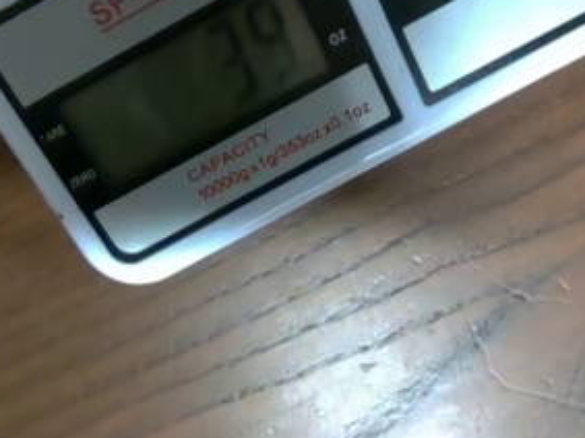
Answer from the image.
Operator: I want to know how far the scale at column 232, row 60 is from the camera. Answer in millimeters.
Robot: The scale at column 232, row 60 sits about 135 mm away.
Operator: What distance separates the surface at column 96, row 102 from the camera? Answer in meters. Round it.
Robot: Its depth is about 0.13 m.
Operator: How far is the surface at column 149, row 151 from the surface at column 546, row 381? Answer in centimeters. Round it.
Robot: Estimated: 12 cm.
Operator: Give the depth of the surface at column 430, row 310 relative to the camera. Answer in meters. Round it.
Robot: Its depth is about 0.17 m.
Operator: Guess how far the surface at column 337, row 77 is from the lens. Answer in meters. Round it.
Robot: 0.14 m.
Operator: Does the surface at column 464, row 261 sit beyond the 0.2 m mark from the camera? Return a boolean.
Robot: False
